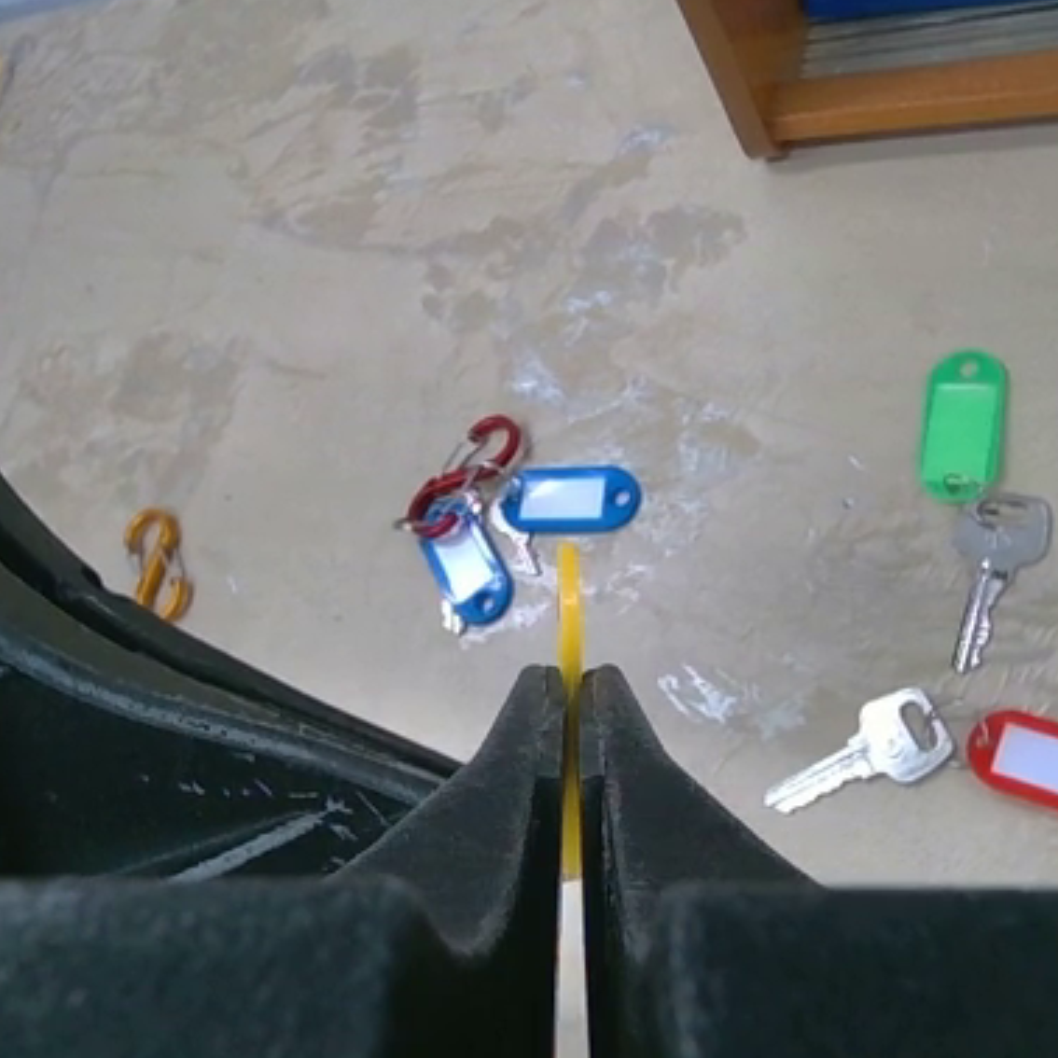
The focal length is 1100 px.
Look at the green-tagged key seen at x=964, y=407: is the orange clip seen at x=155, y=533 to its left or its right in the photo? left
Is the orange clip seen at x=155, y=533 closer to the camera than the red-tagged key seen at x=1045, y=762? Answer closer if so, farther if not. farther
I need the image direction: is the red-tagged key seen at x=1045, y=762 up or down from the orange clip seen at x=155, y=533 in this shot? down
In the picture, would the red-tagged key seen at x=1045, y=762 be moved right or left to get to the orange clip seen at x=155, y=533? left
